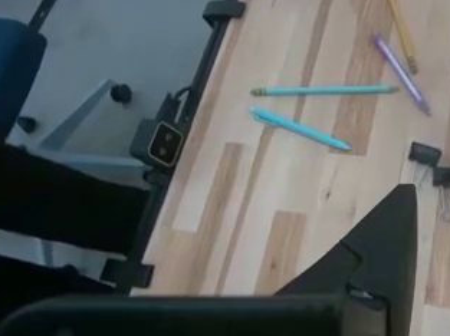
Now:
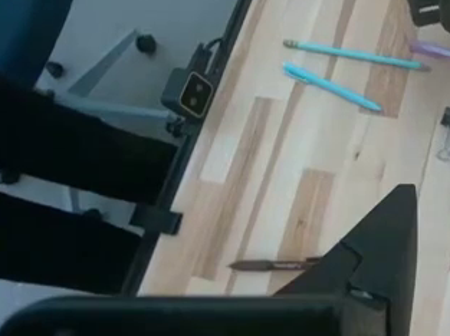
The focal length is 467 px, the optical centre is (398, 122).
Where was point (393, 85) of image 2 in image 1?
[360, 123]
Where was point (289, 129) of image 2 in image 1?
[260, 173]
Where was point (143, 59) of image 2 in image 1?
[117, 109]
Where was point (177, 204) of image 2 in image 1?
[148, 256]
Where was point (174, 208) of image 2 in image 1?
[146, 261]
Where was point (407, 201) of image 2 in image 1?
on the gripper
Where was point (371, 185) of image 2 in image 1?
[343, 224]
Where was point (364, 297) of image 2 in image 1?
on the gripper
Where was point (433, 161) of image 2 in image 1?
hidden
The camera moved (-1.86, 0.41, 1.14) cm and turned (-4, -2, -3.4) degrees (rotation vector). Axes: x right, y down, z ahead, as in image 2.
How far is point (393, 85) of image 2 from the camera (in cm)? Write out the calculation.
In image 1: (360, 123)
Lens distortion: small
With the camera's turn undone = (360, 123) rotated by (4, 2, 3.4) degrees = (377, 89)
Shift in x = 377 − 393 = -16 px
Pixels from centre = 377 − 398 = -21 px
Depth = (focal length × move right − pixels from centre × move ahead) ÷ shift = (467 × (-1.86) − (-21) × 1.14) ÷ (-16) = (-868.62 − (-23.94)) ÷ (-16) = -844.68 ÷ (-16) = 52.8 cm
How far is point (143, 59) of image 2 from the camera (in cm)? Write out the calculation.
In image 1: (117, 109)
Lens distortion: small
With the camera's turn undone = (117, 109) rotated by (4, 2, 3.4) degrees = (139, 61)
Shift in x = 139 − 143 = -4 px, too small to triangulate
Depth by eye ≈ 170.1 cm
